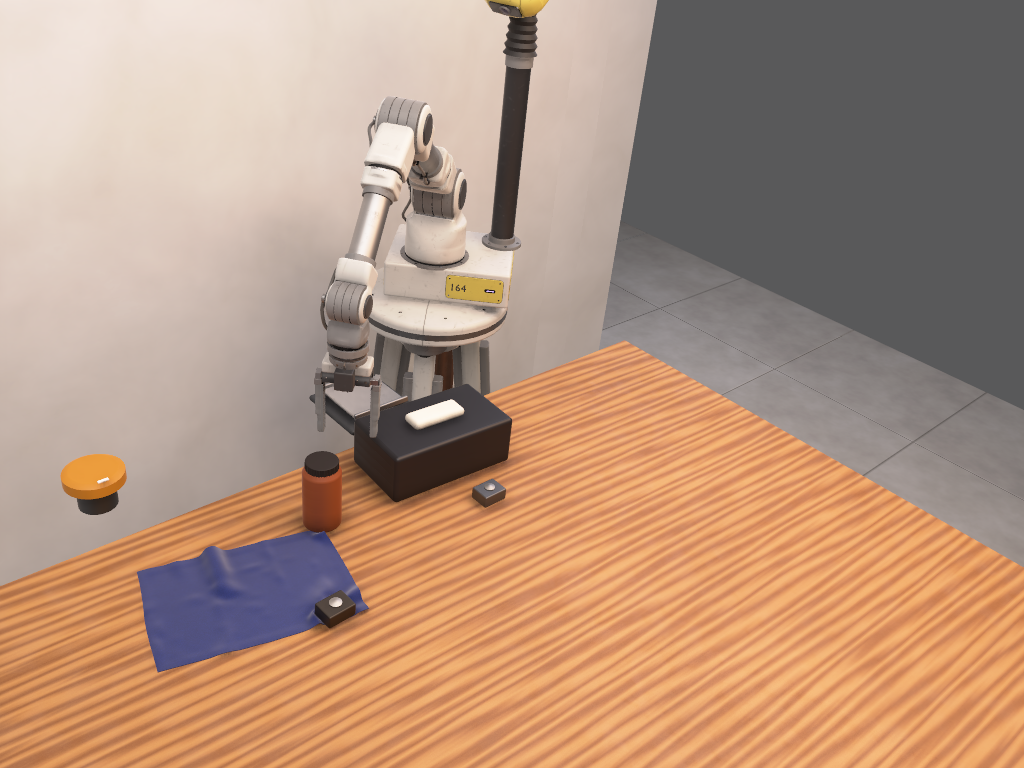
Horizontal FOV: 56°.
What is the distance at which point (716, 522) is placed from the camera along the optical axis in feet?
5.755

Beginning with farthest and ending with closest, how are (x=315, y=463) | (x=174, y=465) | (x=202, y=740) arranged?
(x=174, y=465)
(x=315, y=463)
(x=202, y=740)

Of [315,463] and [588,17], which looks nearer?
[315,463]

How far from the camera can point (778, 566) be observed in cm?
166.7

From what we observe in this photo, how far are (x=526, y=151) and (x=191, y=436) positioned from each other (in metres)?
1.175

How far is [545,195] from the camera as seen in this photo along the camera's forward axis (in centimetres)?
279.5

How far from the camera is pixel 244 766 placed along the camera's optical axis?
4.051ft

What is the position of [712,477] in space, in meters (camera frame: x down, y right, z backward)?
(0.183, 0.392, -1.872)

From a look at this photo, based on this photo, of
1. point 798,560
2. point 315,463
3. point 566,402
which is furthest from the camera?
point 566,402

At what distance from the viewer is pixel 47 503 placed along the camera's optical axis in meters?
2.140

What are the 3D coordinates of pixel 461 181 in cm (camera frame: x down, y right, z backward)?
(-41.9, -10.4, -198.0)

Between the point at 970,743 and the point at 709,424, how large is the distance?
819mm

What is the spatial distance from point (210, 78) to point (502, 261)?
0.705m

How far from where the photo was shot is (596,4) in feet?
8.483

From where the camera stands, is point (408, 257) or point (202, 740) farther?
point (408, 257)

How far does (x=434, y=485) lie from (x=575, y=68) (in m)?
1.419

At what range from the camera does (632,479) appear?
1.841 meters

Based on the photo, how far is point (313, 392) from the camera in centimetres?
253.0

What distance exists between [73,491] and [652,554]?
97.0 centimetres

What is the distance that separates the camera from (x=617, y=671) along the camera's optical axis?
4.693 feet

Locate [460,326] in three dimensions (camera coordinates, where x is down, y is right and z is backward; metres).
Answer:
(-0.122, -0.109, -2.036)

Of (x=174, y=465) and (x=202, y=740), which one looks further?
(x=174, y=465)

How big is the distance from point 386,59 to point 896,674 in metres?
1.661
